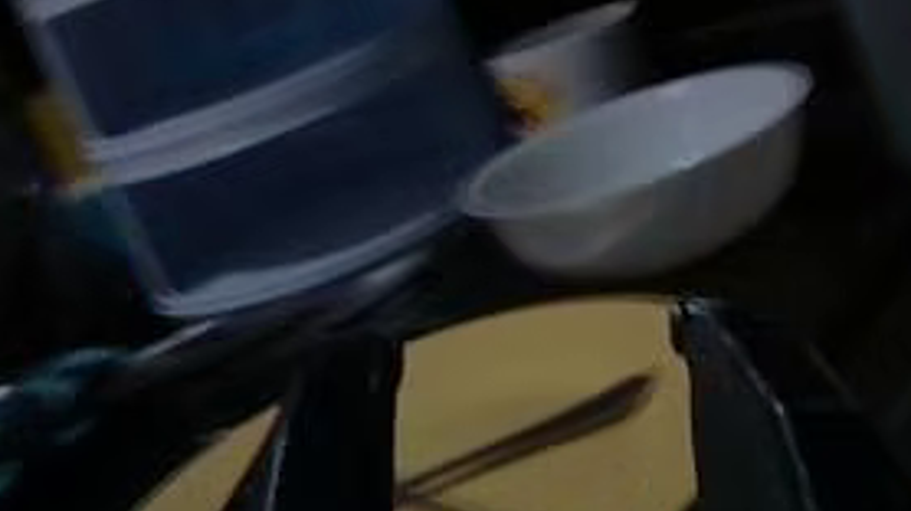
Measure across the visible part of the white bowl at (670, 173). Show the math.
Physical size ≈ 13.2 cm
Edge pixels: (501, 241), (799, 122)
Size in pixels = √((799 - 501)² + (241 - 122)²) = 321 px
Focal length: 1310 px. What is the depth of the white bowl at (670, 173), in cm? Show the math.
Distance = focal length · physical size / size in pixels = 1310 · 13.2 / 321 = 53.9 cm
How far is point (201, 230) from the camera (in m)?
0.735
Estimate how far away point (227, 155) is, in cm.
70.0
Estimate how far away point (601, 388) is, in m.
0.443
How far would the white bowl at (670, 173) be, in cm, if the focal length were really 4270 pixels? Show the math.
Distance = focal length · physical size / size in pixels = 4270 · 13.2 / 321 = 175.6 cm
